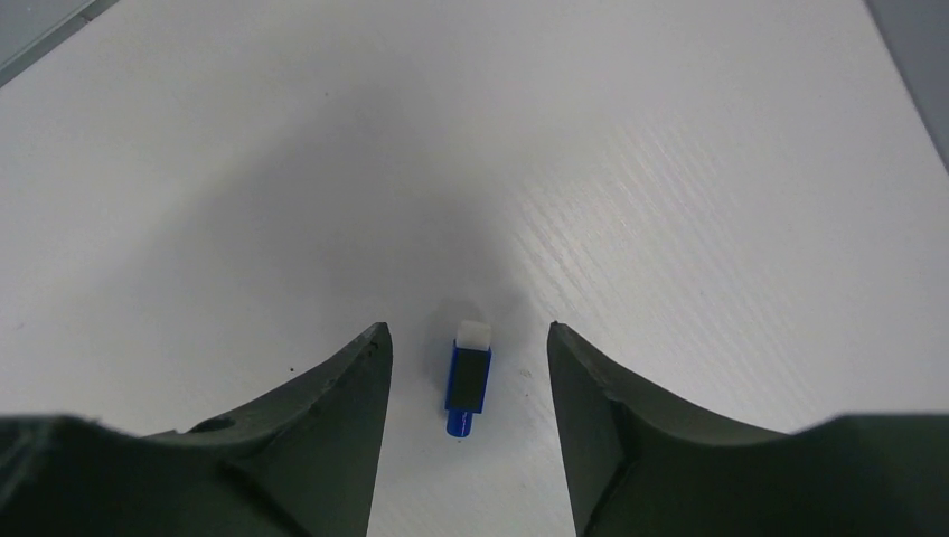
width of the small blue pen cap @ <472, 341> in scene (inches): 0.5
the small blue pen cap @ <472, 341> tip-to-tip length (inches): 1.7
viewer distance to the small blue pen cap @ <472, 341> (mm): 175
